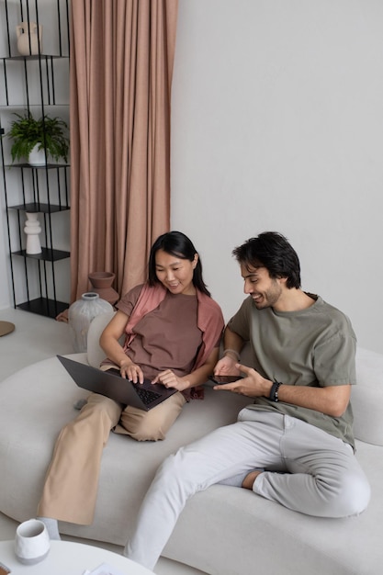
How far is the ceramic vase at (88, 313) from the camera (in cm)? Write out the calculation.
Endpoints: (106, 301), (73, 349)
Real span ≈ 31.9 cm
Apparent span = sqrt((106 - 73)^2 + (349 - 301)^2) = 58 px
Focal length ≈ 620 px
Depth = focal length * real span / apparent span = 620 * 31.9 / 58 = 341.0 cm
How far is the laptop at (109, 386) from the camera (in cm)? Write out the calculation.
Endpoints: (57, 356), (171, 396)
Real span ≈ 37.0 cm
Apparent span = sqrt((171 - 57)^2 + (396 - 356)^2) = 121 px
Depth = focal length * real span / apparent span = 620 * 37.0 / 121 = 189.6 cm
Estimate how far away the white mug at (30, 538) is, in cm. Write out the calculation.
Endpoints: (32, 518), (32, 564)
Real span ≈ 9.4 cm
Apparent span = 564 - 518 = 46 px
Depth = focal length * real span / apparent span = 620 * 9.4 / 46 = 126.7 cm
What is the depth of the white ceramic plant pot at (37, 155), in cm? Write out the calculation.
Endpoints: (37, 142), (37, 166)
Real span ≈ 14.7 cm
Apparent span = 166 - 142 = 24 px
Depth = focal length * real span / apparent span = 620 * 14.7 / 24 = 379.8 cm
